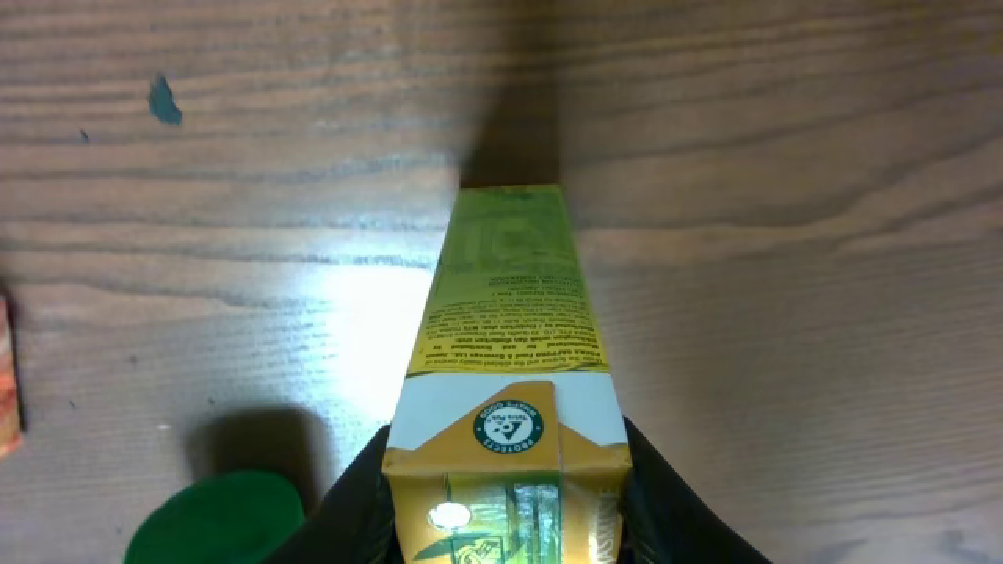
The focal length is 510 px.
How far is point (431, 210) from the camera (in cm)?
19.7
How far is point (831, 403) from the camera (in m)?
0.246
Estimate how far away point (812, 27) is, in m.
0.180
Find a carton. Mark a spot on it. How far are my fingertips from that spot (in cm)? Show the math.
Where the fingertips would meet: at (495, 466), depth ~ 9.5 cm
Carton: at (506, 459), depth ~ 7.3 cm
Ahead = object depth - fingertip depth = 7.3 - 9.5 = -2.2 cm
Right of the fingertips ~ 0.2 cm
Down from the fingertips ~ -0.9 cm
Distance = sqrt(ahead**2 + right**2 + down**2) = sqrt((-2.2)**2 + 0.2**2 + (-0.9)**2) = 2.4 cm
